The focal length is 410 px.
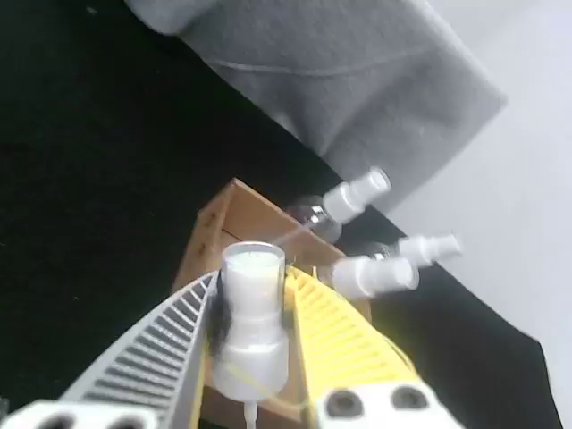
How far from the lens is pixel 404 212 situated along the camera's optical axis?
2.190 feet

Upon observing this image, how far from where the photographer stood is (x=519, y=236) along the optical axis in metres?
0.674

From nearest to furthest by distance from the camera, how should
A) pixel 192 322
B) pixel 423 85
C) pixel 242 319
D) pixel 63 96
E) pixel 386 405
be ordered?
1. pixel 386 405
2. pixel 192 322
3. pixel 242 319
4. pixel 63 96
5. pixel 423 85

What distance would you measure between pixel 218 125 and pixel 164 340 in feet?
1.156

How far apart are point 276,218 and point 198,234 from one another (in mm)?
64

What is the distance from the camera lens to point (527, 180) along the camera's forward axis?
0.649 m

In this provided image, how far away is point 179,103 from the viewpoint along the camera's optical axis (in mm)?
399

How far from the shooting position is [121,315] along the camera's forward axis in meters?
0.254

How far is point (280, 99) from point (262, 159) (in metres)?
0.076

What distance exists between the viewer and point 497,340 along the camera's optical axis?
613 millimetres

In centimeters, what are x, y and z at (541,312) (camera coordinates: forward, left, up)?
(69.3, -45.0, -17.7)

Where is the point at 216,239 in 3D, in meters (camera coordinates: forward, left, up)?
(0.273, 0.041, -0.021)

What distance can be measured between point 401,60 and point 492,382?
0.431 m

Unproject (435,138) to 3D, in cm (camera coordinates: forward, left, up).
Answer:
(49.9, -19.4, 8.5)

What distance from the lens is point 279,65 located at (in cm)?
42.2

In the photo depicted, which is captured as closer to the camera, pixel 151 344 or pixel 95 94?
pixel 151 344

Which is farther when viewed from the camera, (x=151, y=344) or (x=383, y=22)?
(x=383, y=22)

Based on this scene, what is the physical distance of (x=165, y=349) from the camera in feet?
0.294

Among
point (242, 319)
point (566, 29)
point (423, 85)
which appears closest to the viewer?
point (242, 319)

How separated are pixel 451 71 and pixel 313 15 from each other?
0.524 ft

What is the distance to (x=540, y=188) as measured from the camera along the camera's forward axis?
2.104 ft

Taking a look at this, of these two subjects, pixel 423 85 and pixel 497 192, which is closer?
pixel 423 85

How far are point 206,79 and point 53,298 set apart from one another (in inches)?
11.65
